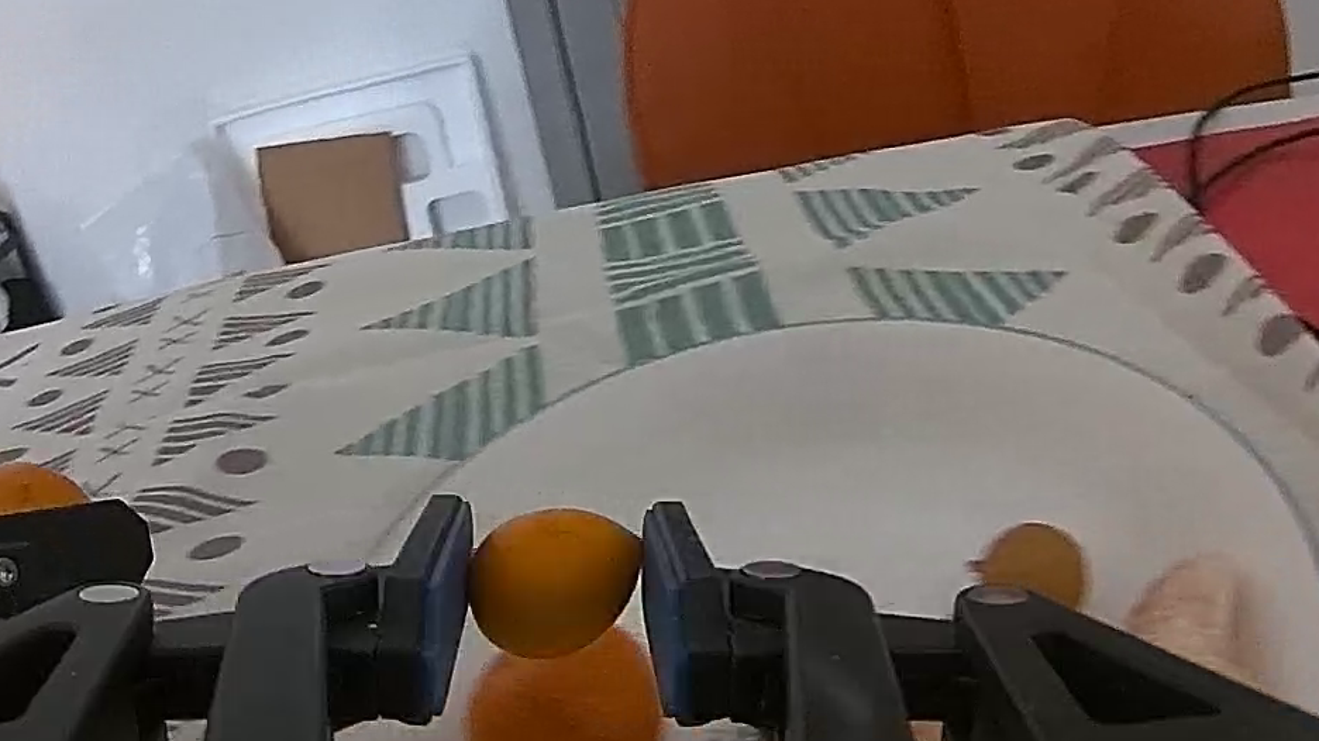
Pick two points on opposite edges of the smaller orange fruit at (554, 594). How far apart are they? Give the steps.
Physical size ≈ 1.8 cm
Edges: (550, 657), (560, 508)
Apparent size = √((560 − 550)² + (657 − 508)²) = 149 px
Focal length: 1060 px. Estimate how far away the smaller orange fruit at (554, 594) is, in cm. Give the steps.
Depth = focal length × physical size ÷ apparent size = 1060 × 1.8 ÷ 149 = 12.8 cm
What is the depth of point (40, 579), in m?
0.141
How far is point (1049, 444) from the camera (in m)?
0.232
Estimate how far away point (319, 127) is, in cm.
169.7
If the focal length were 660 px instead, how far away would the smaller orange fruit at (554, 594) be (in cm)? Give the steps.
Depth = focal length × physical size ÷ apparent size = 660 × 1.8 ÷ 149 = 8.0 cm
